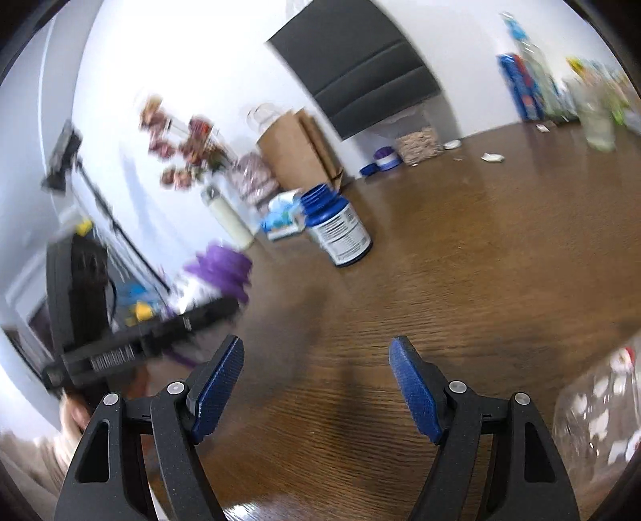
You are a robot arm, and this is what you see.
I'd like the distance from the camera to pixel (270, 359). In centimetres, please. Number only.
25.9
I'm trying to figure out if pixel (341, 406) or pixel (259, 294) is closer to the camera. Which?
pixel (341, 406)
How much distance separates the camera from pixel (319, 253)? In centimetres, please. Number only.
40.0
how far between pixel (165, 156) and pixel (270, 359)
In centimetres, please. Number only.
73.6
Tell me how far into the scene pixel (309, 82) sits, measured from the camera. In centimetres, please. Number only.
43.1
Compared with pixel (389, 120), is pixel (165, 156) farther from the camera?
Yes
